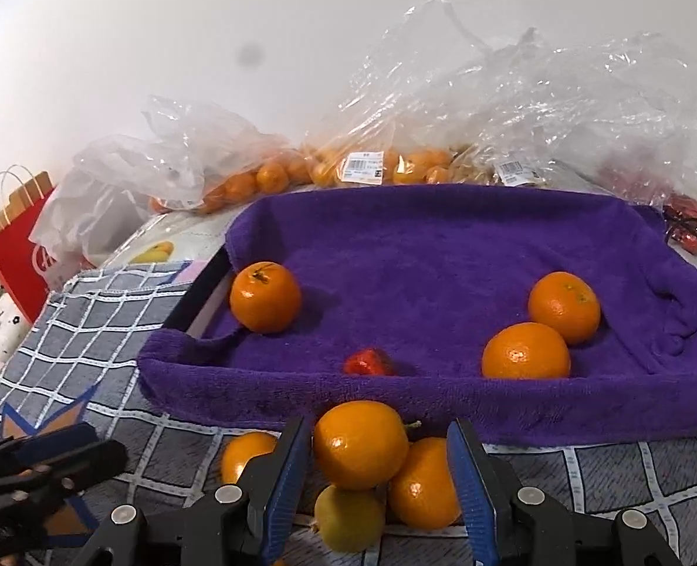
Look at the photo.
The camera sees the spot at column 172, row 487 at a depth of 0.138 metres.
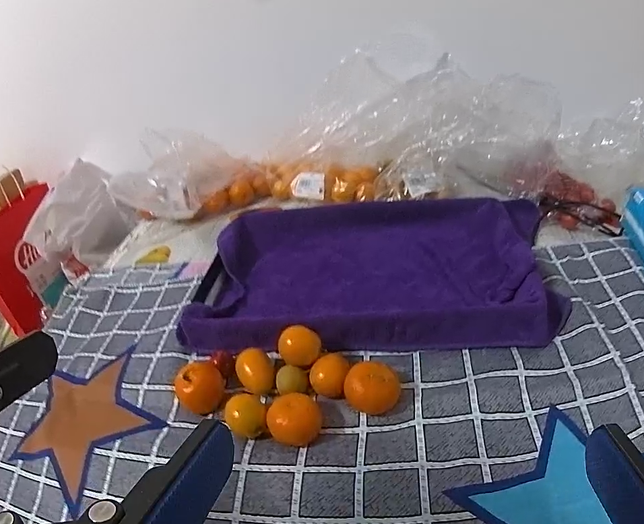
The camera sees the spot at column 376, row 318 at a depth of 0.333 metres.
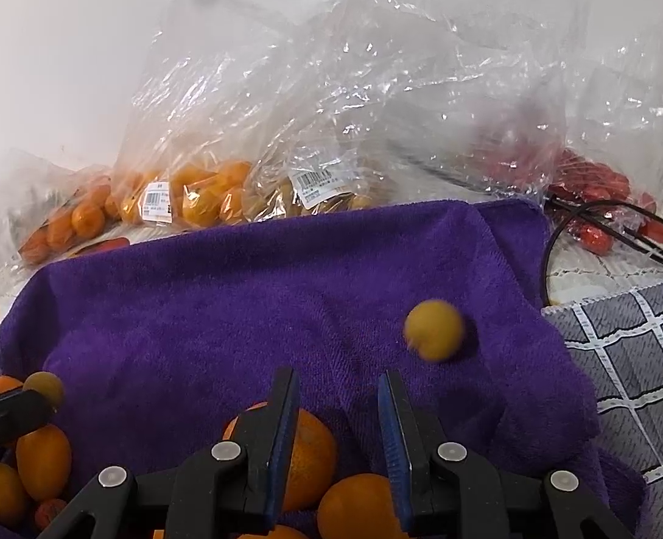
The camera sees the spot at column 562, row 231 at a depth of 0.224 metres.
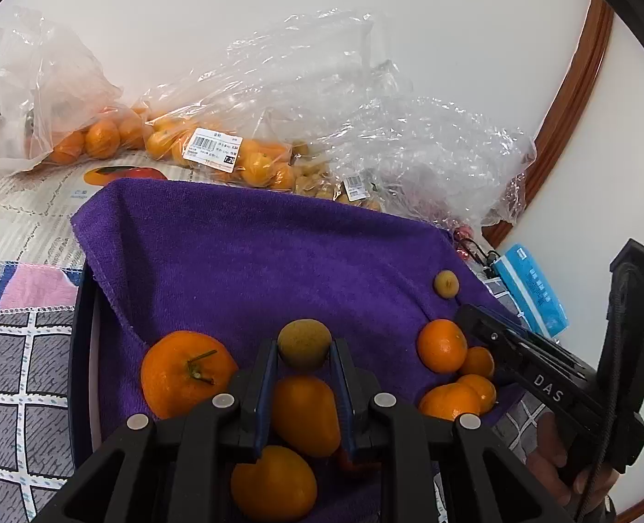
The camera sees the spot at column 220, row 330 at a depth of 0.144 metres.
